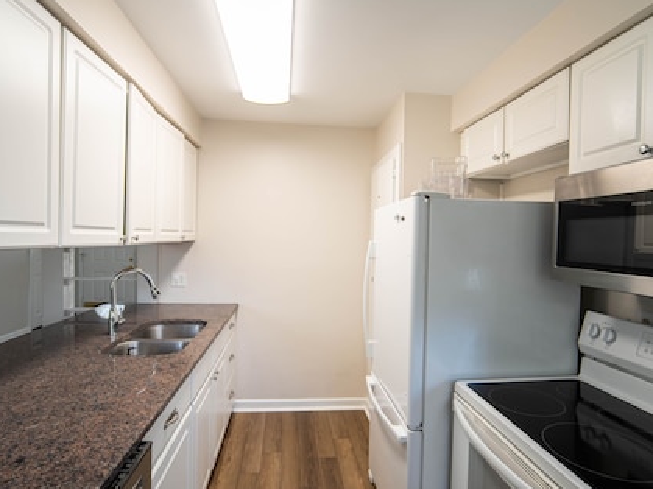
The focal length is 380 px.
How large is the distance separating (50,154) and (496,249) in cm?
168

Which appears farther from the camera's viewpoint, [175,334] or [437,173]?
[175,334]

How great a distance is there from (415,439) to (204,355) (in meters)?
1.07

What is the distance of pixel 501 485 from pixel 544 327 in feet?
2.28

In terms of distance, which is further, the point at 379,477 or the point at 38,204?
the point at 379,477

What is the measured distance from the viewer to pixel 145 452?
1.07 metres

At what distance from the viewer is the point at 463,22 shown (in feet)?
5.51

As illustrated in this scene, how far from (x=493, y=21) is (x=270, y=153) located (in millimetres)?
1975

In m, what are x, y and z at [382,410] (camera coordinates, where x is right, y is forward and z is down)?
(0.29, 1.88, 0.84)

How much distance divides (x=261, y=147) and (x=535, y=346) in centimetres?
251

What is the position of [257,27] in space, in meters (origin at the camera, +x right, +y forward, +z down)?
(-0.30, 1.66, -0.94)

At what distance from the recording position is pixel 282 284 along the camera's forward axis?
3.23 meters

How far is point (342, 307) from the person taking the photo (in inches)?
128

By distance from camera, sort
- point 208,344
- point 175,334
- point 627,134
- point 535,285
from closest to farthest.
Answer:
point 627,134, point 535,285, point 208,344, point 175,334

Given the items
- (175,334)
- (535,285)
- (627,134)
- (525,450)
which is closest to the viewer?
(525,450)

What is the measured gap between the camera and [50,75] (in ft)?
4.10

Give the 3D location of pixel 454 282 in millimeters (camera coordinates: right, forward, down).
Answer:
(532, 1552, 160)

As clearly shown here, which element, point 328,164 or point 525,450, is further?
point 328,164

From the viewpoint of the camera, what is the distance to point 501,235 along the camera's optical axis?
62.0 inches

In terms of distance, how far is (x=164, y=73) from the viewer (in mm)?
2225

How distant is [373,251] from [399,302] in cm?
55

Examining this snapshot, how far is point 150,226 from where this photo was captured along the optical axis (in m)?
2.11

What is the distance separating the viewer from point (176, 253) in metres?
3.16
